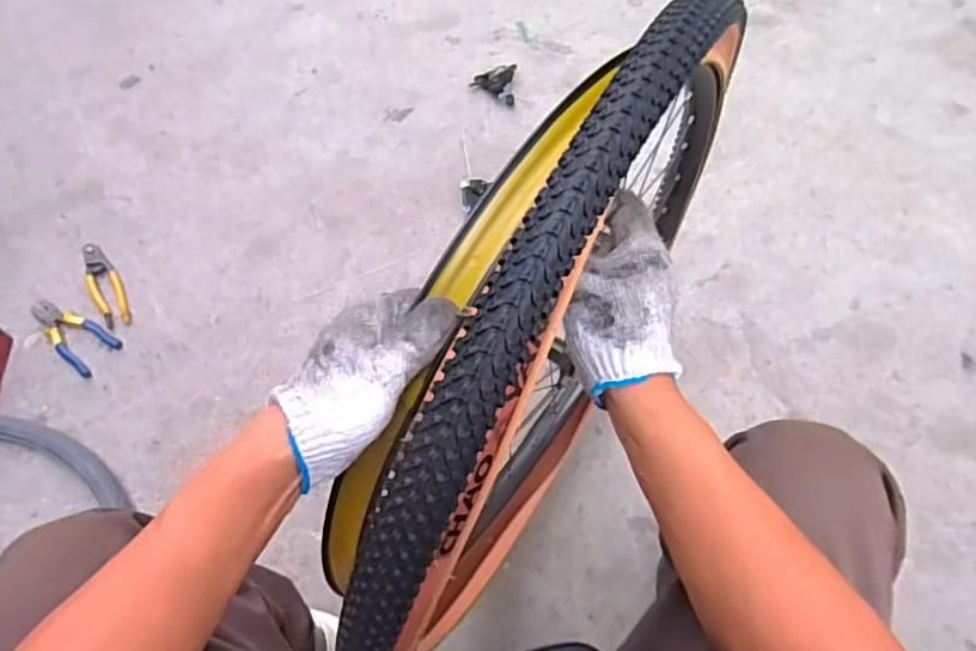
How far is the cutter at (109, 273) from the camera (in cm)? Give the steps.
Edges: (88, 243), (123, 325)
Physical span across the line of sight ≈ 15.9 cm
Apparent span = √((123 - 88)² + (325 - 243)²) = 89 px
Focal length ≈ 670 px
Depth = focal length · physical span / apparent span = 670 · 15.9 / 89 = 119.7 cm
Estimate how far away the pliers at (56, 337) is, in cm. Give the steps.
Edges: (31, 307), (122, 348)
Physical span across the line of sight ≈ 17.2 cm
Apparent span = √((122 - 31)² + (348 - 307)²) = 100 px
Depth = focal length · physical span / apparent span = 670 · 17.2 / 100 = 115.2 cm
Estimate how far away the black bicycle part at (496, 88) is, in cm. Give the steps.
Edges: (469, 86), (512, 86)
Physical span across the line of sight ≈ 8.9 cm
Apparent span = 512 - 469 = 43 px
Depth = focal length · physical span / apparent span = 670 · 8.9 / 43 = 138.7 cm
